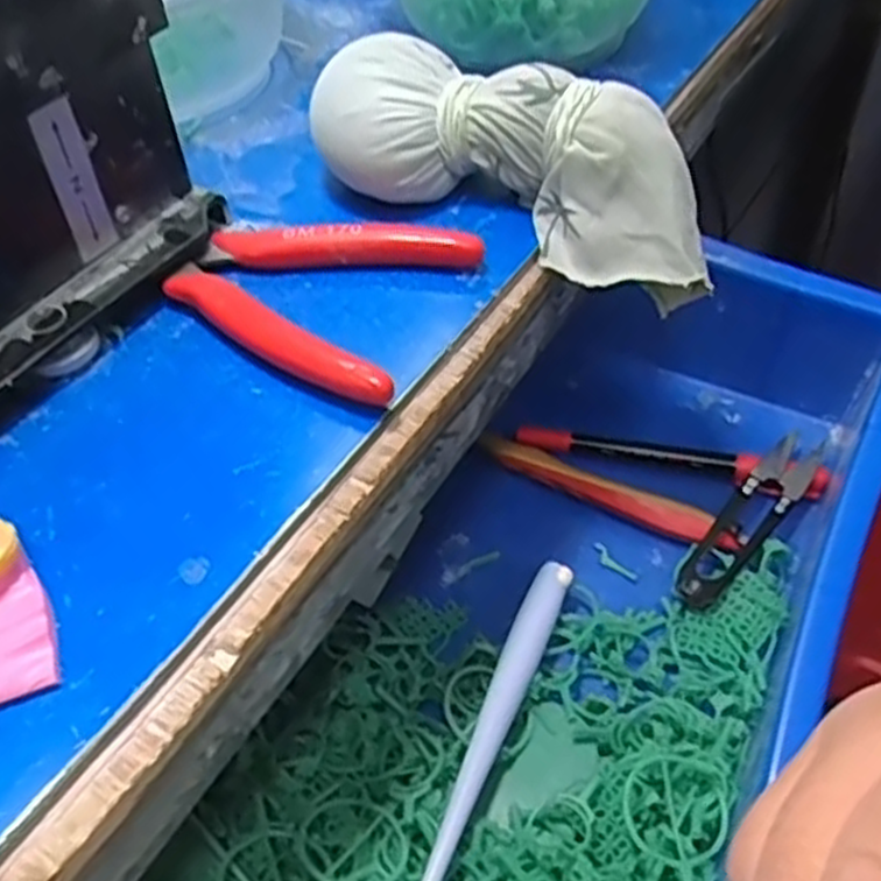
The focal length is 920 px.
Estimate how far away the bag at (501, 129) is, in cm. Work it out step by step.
Opposite edges: (310, 97), (706, 263)
Real size: about 14.7 cm
Apparent size = sqrt((706 - 310)^2 + (263 - 97)^2) = 429 px
Depth = focal length * real size / apparent size = 920 * 14.7 / 429 = 31.5 cm
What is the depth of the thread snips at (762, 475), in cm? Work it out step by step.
Opposite edges: (825, 442), (690, 608)
Real size: about 9.3 cm
Apparent size = sqrt((825 - 690)^2 + (608 - 442)^2) = 214 px
Depth = focal length * real size / apparent size = 920 * 9.3 / 214 = 40.0 cm
